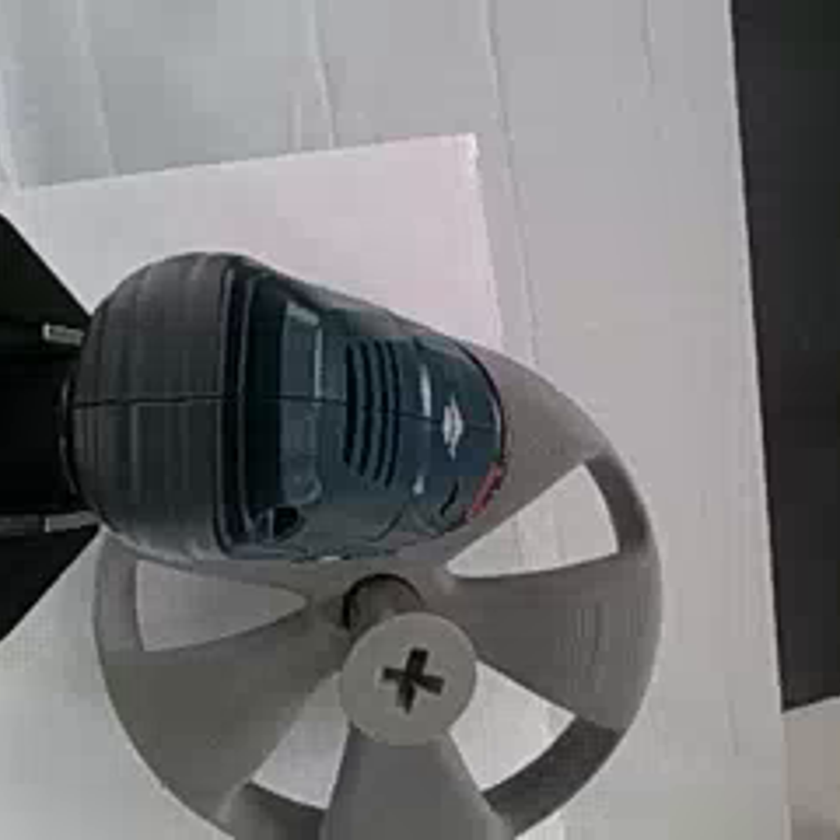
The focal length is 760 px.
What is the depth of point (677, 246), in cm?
109.0
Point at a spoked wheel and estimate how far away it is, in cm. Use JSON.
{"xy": [400, 624], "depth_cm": 31.3}
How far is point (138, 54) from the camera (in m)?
0.936
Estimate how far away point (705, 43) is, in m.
1.075
